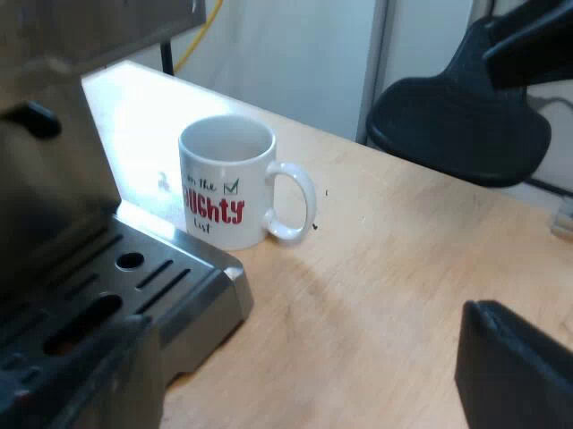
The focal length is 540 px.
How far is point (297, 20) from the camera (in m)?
1.334
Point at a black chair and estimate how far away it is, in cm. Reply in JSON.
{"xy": [457, 125], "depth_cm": 105.6}
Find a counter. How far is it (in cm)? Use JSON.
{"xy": [385, 295], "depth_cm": 45.1}
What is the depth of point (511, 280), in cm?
47.7
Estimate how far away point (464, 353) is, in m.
0.117
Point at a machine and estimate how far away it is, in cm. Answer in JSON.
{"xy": [45, 161], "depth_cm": 35.7}
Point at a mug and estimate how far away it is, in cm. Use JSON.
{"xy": [228, 182], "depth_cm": 42.7}
